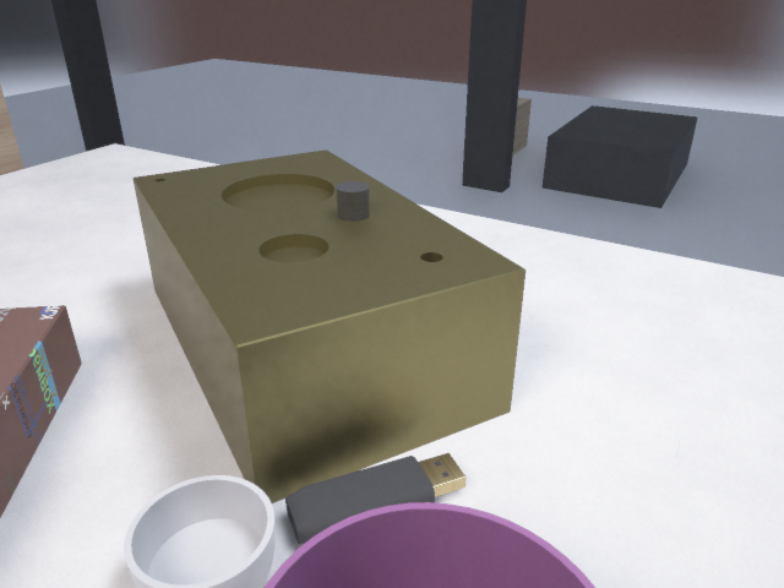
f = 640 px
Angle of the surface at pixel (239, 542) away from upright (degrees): 90
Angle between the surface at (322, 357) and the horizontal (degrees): 90
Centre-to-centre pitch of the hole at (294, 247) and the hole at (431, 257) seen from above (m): 0.048
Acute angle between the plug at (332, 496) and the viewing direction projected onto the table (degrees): 67
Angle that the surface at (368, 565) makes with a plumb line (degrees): 1
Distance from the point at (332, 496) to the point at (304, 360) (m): 0.042
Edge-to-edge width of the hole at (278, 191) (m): 0.048
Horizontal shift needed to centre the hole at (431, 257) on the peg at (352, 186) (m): 0.048
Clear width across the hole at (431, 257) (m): 0.008
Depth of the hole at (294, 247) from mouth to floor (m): 0.005
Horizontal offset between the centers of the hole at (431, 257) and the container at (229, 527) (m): 0.100
